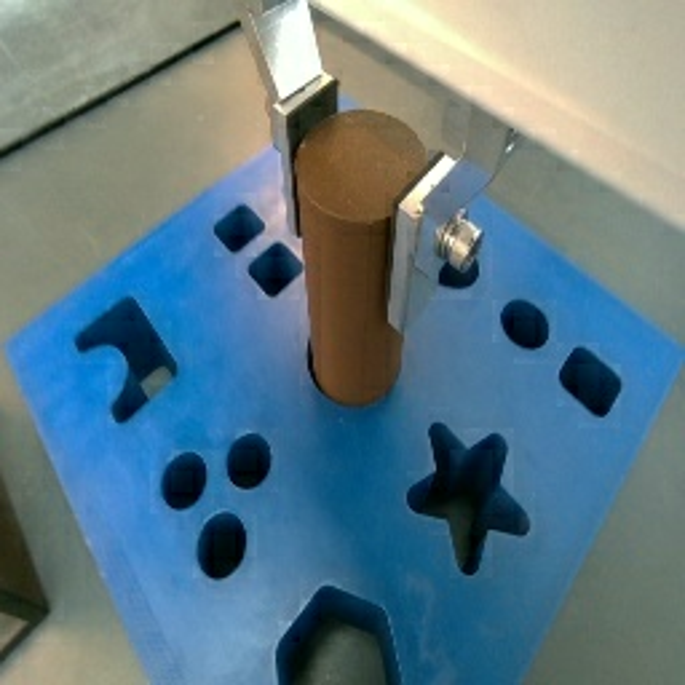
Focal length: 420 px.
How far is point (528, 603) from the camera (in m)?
0.144
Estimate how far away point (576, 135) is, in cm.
6.6
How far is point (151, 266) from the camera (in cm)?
21.7
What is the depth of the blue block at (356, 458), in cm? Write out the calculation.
Physical span ≈ 24.5 cm
Endpoints: (55, 306), (575, 569)
Span in pixels = √((575 - 55)² + (569 - 306)²) = 583 px
Depth = focal length · physical span / span in pixels = 420 · 24.5 / 583 = 17.7 cm
